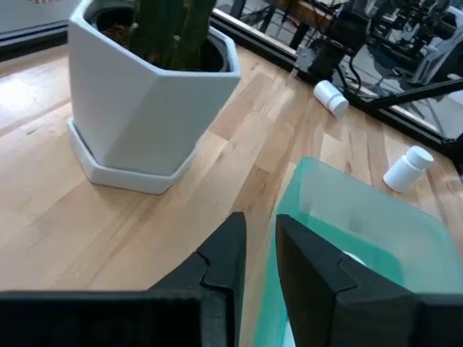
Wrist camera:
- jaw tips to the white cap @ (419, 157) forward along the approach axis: 35 cm
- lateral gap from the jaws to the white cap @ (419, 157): right 26 cm
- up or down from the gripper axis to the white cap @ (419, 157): down
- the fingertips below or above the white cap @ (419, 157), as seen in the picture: below
